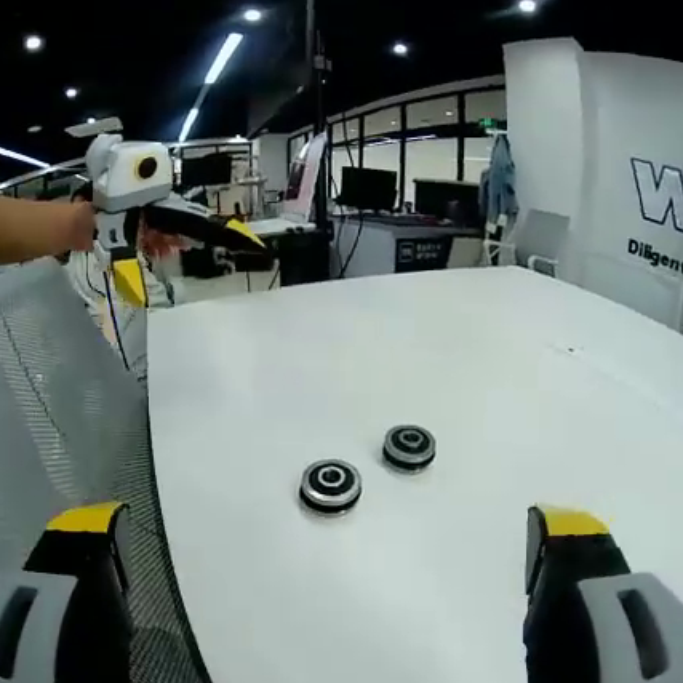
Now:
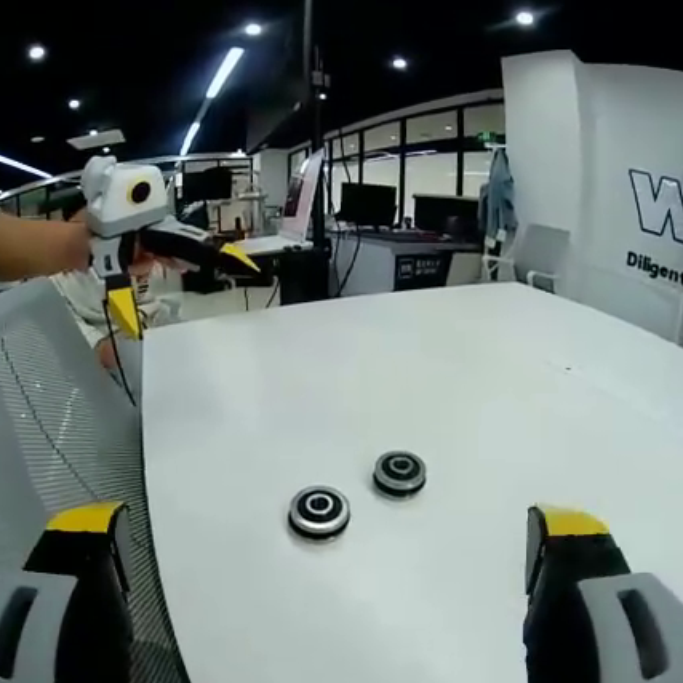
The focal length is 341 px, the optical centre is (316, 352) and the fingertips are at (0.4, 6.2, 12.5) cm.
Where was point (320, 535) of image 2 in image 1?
[331, 509]
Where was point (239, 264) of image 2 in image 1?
[245, 240]
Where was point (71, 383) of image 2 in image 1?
[74, 362]
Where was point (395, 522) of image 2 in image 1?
[405, 496]
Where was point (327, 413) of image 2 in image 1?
[333, 390]
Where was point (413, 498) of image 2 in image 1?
[423, 471]
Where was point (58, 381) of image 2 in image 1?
[61, 360]
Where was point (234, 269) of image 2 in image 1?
[240, 245]
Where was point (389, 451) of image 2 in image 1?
[398, 425]
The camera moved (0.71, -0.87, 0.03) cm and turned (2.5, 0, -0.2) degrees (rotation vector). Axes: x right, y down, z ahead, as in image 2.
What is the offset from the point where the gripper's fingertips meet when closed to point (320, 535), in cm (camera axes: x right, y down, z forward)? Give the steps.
Match in image 1: (331, 509)
Lens distortion: too large to triangulate
Depth ≈ 20.8 cm
Right of the camera ≈ 0.2 cm
Down from the camera ≈ 12.4 cm
Offset = (right, down, depth) - fingertips = (0.2, 12.4, 20.8) - (0.4, 6.2, 12.5) = (-0.2, 6.2, 8.3) cm
Is that point where the fingertips would close? no
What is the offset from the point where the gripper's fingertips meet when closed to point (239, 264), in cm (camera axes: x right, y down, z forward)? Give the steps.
Match in image 1: (245, 240)
Lens distortion: small
With the camera's turn undone = (245, 240) rotated by (-2.5, 0, 0.2) degrees = (246, 256)
Parallax in y = 256 - 264 = -8 px, too small to triangulate
Depth ≈ 30.3 cm
Right of the camera ≈ -7.2 cm
Down from the camera ≈ -8.2 cm
Offset = (right, down, depth) - fingertips = (-7.2, -8.2, 30.3) - (0.4, 6.2, 12.5) = (-7.6, -14.4, 17.8) cm
Is that point where the fingertips would close? no
